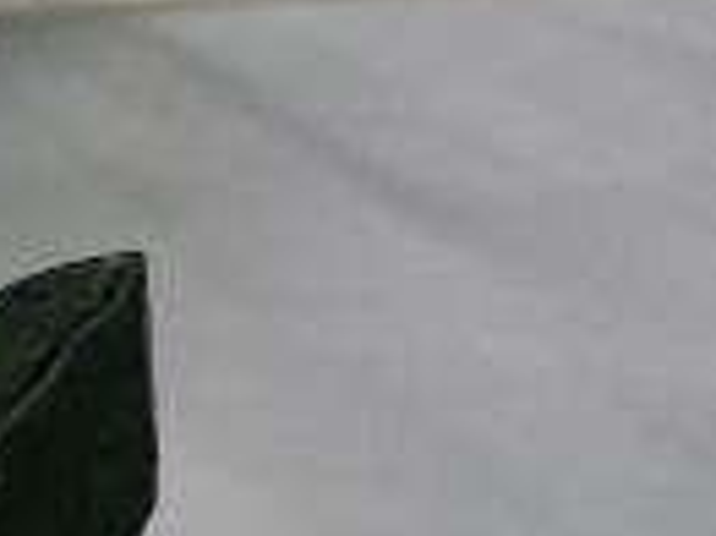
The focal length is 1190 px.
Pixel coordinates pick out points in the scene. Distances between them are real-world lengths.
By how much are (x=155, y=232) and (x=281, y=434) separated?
87 millimetres

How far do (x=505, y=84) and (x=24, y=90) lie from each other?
158 mm

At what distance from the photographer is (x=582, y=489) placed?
0.24m

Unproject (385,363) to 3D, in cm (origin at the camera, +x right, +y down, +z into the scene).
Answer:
(0.7, 2.2, 28.1)

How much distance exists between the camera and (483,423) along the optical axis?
0.860 feet

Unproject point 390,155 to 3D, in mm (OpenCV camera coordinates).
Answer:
(10, -33, 345)

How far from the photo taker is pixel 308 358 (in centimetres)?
28.6

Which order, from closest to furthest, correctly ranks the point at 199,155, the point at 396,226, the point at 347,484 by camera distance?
the point at 347,484 < the point at 396,226 < the point at 199,155

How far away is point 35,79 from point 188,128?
6.8 centimetres

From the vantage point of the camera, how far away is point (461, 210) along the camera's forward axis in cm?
32.0

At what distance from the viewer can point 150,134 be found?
370 millimetres

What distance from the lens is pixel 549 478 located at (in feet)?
0.81

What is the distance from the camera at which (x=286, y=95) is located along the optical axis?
1.236 feet

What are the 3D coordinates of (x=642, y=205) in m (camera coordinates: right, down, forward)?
(0.076, -0.017, 0.312)

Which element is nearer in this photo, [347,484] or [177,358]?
[347,484]

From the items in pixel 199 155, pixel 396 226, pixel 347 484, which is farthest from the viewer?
pixel 199 155

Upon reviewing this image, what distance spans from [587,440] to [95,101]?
0.21m

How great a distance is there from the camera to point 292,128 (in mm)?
362

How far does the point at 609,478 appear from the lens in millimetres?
246

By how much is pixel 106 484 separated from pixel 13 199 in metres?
0.28

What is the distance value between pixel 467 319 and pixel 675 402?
2.17 inches

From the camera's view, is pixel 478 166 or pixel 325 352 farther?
pixel 478 166

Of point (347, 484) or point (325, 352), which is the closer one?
point (347, 484)
